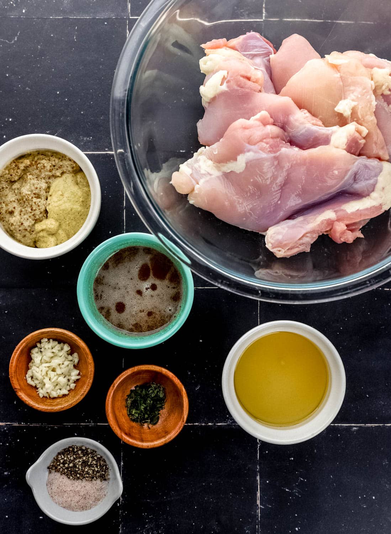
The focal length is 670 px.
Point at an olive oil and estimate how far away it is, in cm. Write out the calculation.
Location: (281, 378)
Endpoints: (243, 407), (319, 350)
Size in pixels = sqrt((319 - 243)^2 + (407 - 350)^2) = 95 px
True size: about 7.1 cm
Depth = focal length * true size / size in pixels = 670 * 7.1 / 95 = 50.1 cm
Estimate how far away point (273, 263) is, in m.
0.43
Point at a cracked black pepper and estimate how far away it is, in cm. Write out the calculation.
Location: (80, 464)
Endpoints: (52, 460), (108, 468)
Size in pixels = sqrt((108 - 52)^2 + (468 - 460)^2) = 57 px
True size: about 4.3 cm
Depth = focal length * true size / size in pixels = 670 * 4.3 / 57 = 50.5 cm
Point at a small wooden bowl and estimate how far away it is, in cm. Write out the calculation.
Location: (31, 390)
Endpoints: (10, 380), (93, 361)
Size in pixels = sqrt((93 - 10)^2 + (380 - 361)^2) = 85 px
True size: about 6.2 cm
Depth = focal length * true size / size in pixels = 670 * 6.2 / 85 = 48.9 cm
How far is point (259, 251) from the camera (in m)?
0.44
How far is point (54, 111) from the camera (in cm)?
51.5
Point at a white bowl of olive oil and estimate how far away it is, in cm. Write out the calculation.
Location: (284, 382)
Endpoints: (249, 330), (318, 433)
Size in pixels = sqrt((318 - 249)^2 + (433 - 330)^2) = 124 px
True size: about 9.2 cm
Depth = focal length * true size / size in pixels = 670 * 9.2 / 124 = 49.7 cm
